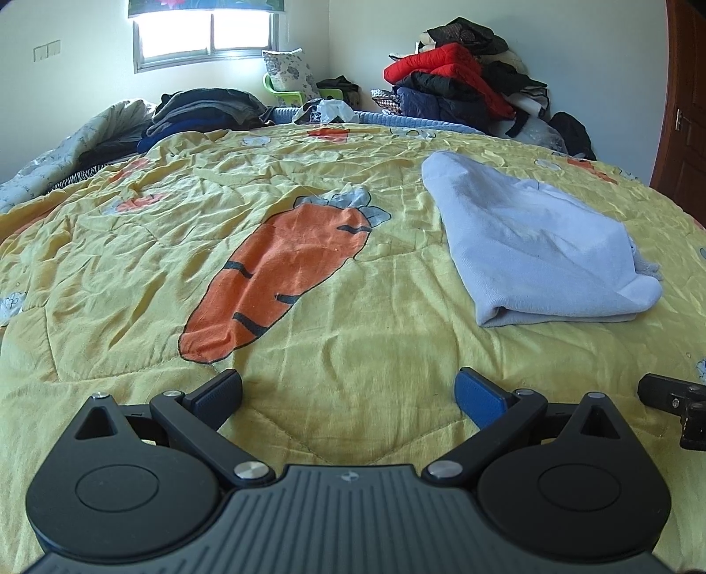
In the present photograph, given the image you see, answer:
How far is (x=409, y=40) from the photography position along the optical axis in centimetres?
194.7

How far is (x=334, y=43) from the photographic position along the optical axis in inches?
92.70

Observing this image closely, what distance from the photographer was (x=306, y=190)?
333mm

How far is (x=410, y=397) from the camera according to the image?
147mm

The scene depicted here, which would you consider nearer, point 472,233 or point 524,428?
point 524,428

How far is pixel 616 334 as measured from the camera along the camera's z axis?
164 millimetres

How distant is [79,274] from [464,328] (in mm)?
309

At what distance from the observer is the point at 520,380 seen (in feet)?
0.488

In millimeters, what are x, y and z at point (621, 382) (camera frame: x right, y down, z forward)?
(159, 52, 137)

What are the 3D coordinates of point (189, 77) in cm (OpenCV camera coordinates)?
(-108.8, -147.8, 170.2)

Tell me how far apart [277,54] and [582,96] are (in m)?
2.038

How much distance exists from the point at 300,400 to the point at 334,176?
31.3 cm

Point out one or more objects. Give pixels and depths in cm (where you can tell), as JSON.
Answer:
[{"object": "grey blanket", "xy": [53, 173]}, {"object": "yellow carrot-print quilt", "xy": [221, 212], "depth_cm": 30.8}, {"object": "pale lilac garment", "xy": [538, 248], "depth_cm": 20.5}]

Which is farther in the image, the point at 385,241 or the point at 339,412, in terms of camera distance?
the point at 385,241

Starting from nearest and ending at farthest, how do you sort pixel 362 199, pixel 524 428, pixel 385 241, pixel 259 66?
pixel 524 428 < pixel 385 241 < pixel 362 199 < pixel 259 66

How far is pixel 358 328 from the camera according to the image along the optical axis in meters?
0.182

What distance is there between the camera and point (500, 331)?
0.177 metres

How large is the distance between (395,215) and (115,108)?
1.169 metres
